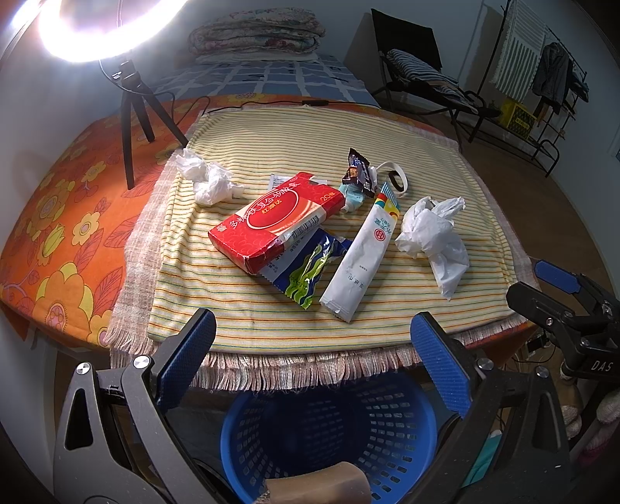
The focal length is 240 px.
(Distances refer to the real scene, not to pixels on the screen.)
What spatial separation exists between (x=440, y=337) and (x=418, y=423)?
0.25 meters

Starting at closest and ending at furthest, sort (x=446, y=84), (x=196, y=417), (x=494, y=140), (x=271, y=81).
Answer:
(x=196, y=417), (x=271, y=81), (x=446, y=84), (x=494, y=140)

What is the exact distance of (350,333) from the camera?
21.0cm

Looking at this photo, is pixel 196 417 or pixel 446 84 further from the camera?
pixel 446 84

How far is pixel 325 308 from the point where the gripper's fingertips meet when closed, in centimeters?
8.8

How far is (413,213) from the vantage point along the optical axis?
0.877ft

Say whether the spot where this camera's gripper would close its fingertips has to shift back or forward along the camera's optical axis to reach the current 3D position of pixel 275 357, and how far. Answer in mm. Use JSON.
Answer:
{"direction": "forward", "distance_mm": 62}

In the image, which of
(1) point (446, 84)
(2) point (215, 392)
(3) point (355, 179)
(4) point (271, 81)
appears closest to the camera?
(2) point (215, 392)

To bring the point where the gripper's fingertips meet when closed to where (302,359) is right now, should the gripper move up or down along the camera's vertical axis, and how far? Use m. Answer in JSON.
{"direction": "down", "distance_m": 0.066}

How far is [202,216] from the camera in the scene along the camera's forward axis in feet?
0.86

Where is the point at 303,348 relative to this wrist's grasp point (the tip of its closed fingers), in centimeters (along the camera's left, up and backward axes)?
(0.6, -5.6, -6.7)

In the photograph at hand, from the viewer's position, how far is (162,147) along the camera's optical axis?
36.3 cm

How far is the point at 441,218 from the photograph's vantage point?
0.809 ft

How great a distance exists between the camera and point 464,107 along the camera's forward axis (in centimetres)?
84.9

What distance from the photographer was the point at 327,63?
1072 mm

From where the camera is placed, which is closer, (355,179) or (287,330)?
(287,330)

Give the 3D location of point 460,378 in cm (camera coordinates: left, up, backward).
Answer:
(-5.2, -4.6, -6.1)

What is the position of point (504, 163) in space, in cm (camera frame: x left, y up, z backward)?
(-154.7, 65.6, -136.2)

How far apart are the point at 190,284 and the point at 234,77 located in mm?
877

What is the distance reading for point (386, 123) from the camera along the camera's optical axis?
48.2cm

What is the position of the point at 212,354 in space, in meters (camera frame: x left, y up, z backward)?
(0.088, -0.098, -0.185)

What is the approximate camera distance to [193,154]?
0.26 m

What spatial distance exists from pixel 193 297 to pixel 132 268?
0.08 m

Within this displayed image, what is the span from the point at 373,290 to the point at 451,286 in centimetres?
10.4

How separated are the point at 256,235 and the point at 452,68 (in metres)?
2.23

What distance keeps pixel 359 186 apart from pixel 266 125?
233mm
